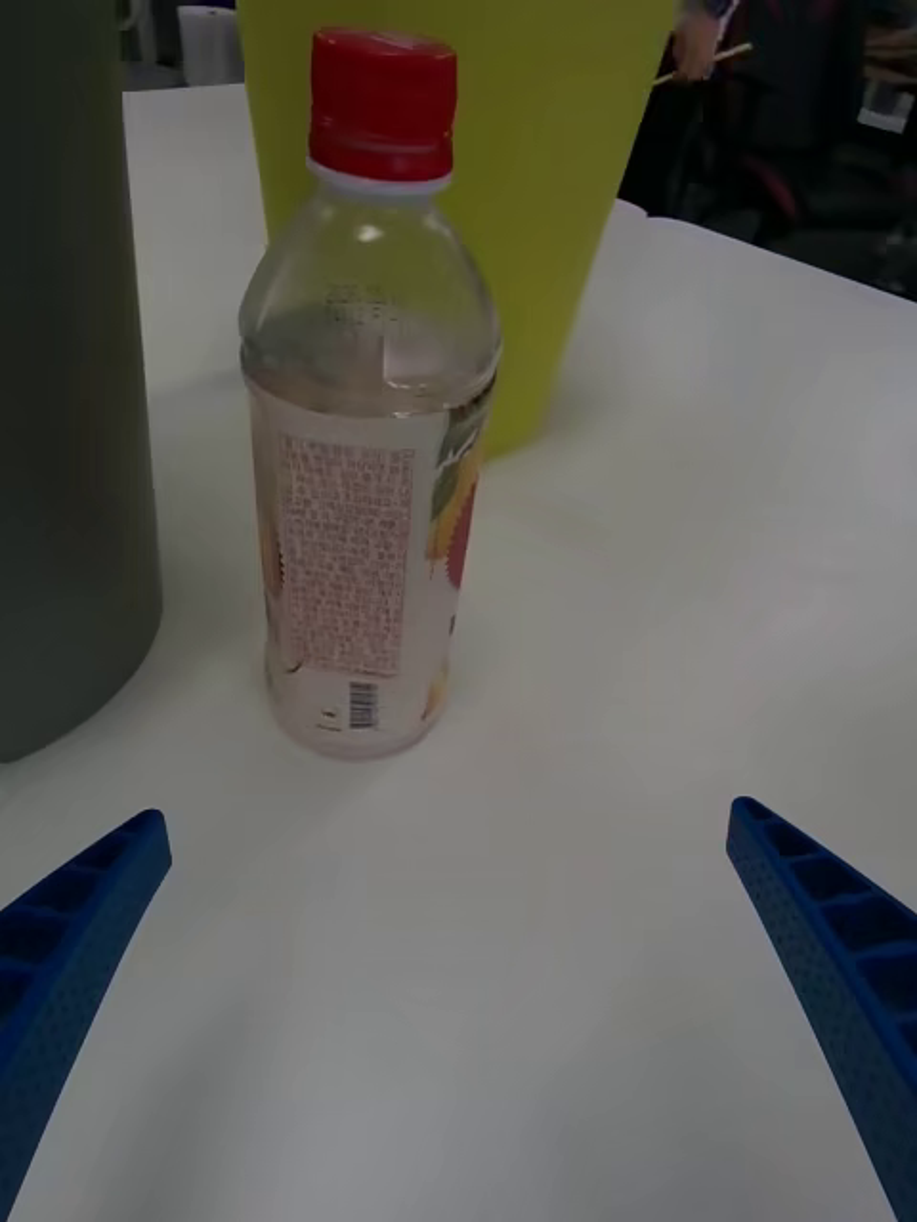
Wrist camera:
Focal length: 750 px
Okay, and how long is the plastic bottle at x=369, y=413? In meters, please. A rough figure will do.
About 0.21 meters
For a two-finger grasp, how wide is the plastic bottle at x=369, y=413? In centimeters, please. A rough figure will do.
About 6 centimeters
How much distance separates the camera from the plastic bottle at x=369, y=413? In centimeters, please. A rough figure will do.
About 18 centimeters
